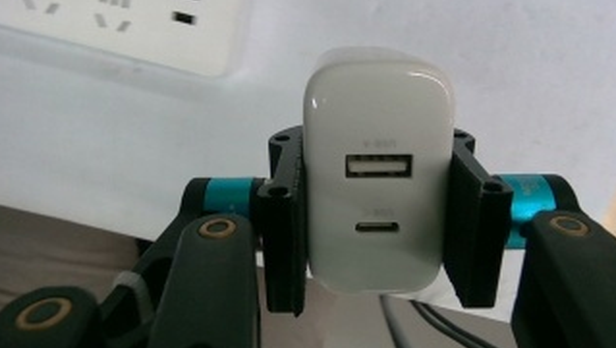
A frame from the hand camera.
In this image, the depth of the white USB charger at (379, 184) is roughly 94 mm.
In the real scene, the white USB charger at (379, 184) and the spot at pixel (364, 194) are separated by 4 mm, point to point.
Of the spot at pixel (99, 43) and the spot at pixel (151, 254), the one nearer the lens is the spot at pixel (151, 254).
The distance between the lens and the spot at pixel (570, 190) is 84 mm.
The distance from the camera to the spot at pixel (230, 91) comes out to 281 mm.
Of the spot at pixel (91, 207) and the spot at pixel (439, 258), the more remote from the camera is the spot at pixel (91, 207).
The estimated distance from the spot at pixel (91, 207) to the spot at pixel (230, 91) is 134 mm.
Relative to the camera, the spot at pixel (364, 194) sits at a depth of 95 mm.
